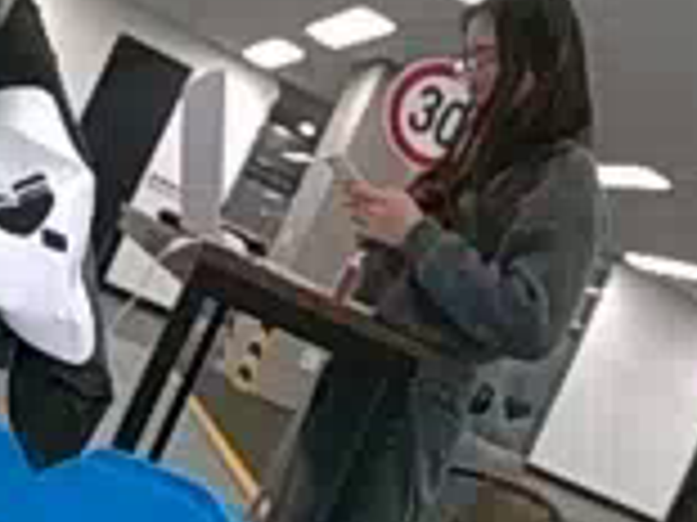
Prompt: Could you estimate how far point 424,137 is from the camera?
a. 3.77 metres
b. 2.22 metres
c. 0.77 metres
d. 1.30 metres
Response: a

Prompt: Could you estimate how far point 550,87 is from the camera?
a. 3.31 metres
b. 0.72 metres
c. 1.55 metres
Response: c

Prompt: Could you estimate how far point 595,447 is from the camera?
a. 3.15 metres
b. 25.14 metres
c. 6.29 metres
d. 12.58 metres
Response: c

Prompt: Could you estimate how far point 2,456 is from the camera?
a. 0.53 metres
b. 0.32 metres
c. 0.88 metres
d. 1.47 metres
Response: a

Prompt: Could you estimate how far point 541,105 is from the camera?
a. 1.54 metres
b. 0.96 metres
Response: a

Prompt: Could you estimate how far point 442,249 is from the camera?
a. 3.29 metres
b. 2.15 metres
c. 1.41 metres
Response: c

Prompt: How far does point 487,348 lie from the point of view of this shot?
a. 2.64 metres
b. 1.42 metres
c. 4.89 metres
Response: b

